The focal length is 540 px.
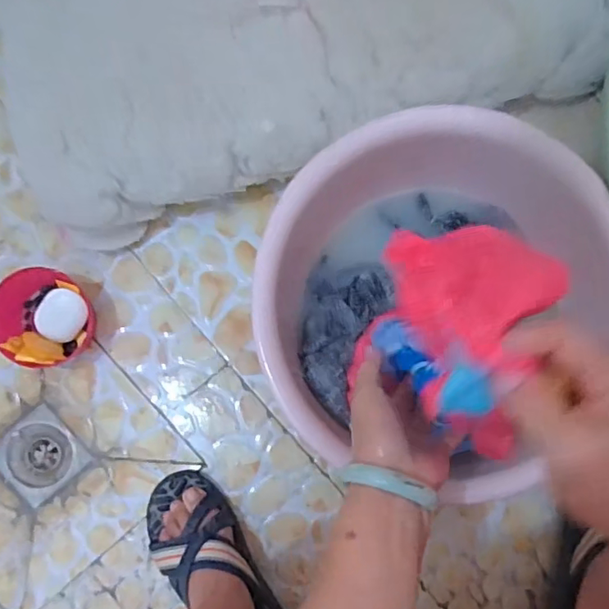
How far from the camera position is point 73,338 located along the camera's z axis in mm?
686

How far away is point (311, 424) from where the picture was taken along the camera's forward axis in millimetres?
542

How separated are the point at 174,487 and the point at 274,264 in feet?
1.002

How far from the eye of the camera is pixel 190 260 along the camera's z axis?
71.9cm

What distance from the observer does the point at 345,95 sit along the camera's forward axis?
25.90 inches

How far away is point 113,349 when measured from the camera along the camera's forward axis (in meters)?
0.695

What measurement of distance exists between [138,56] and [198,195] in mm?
156

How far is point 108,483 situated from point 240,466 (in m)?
0.167

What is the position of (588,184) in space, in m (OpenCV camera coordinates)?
(0.297, -0.119, 0.558)

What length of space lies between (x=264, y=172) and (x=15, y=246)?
322mm

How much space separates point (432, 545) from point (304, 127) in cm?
53.3

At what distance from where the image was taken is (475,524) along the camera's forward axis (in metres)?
0.642

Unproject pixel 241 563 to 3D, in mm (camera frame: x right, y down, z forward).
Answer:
(-71, 303, 592)

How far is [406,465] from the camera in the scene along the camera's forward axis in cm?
36.7

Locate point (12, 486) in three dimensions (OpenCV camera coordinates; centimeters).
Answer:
(-35.9, 23.3, 67.7)

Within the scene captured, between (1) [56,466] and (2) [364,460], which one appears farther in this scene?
(1) [56,466]

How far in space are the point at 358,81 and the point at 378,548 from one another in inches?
20.59

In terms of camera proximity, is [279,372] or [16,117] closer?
[279,372]

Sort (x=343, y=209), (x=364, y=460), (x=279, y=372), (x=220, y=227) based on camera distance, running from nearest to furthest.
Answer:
(x=364, y=460), (x=279, y=372), (x=343, y=209), (x=220, y=227)

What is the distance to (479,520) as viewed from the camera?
0.643 m

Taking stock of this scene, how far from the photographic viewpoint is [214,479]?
26.15 inches

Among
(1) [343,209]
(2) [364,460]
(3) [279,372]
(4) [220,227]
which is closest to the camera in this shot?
(2) [364,460]
